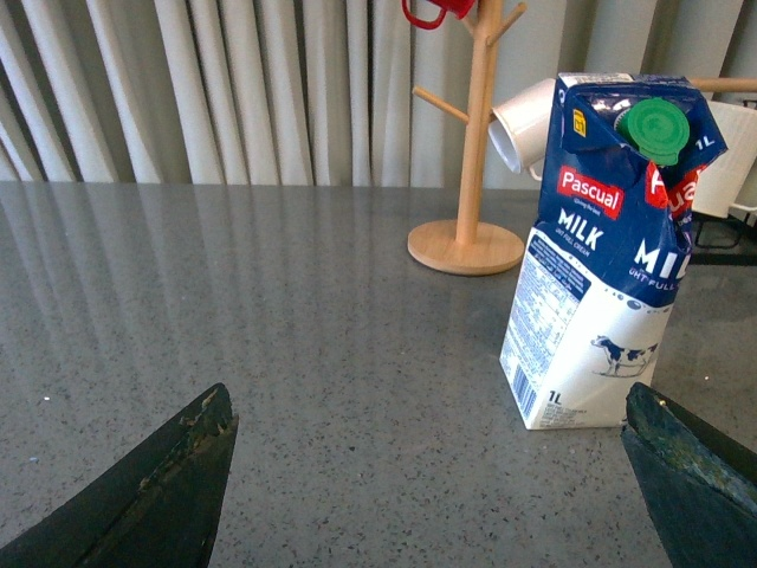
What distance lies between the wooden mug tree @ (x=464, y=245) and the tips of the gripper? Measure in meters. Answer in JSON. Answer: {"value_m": 0.431}
